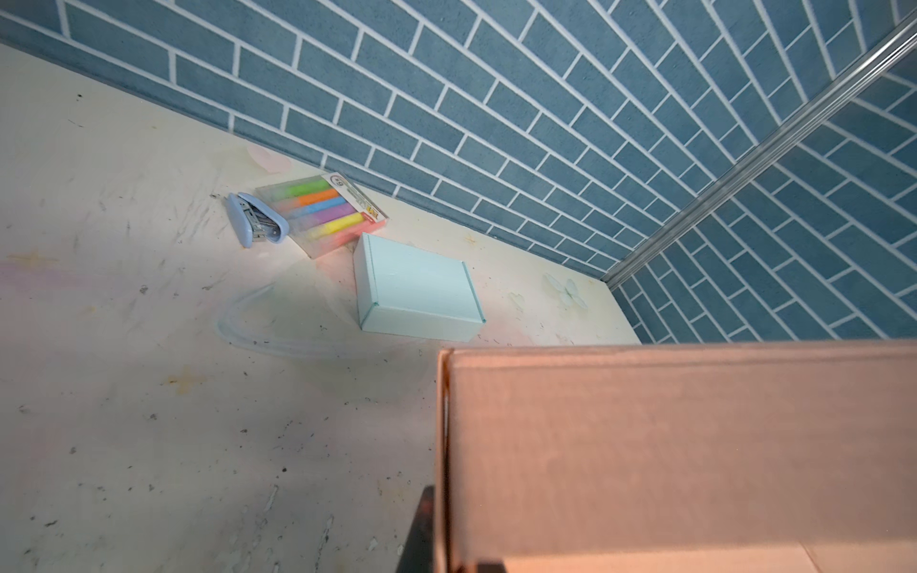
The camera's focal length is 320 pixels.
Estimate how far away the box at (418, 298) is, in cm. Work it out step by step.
Physical size: about 10.8 cm
Edge pixels: (414, 336), (424, 250)
Size in the image = sqrt((424 - 414)^2 + (336 - 250)^2) = 87 px
Depth = focal length * physical size / size in the image = 320 * 10.8 / 87 = 39.7 cm
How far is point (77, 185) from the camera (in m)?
0.288
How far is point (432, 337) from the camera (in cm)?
40.8
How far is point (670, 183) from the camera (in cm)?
70.0
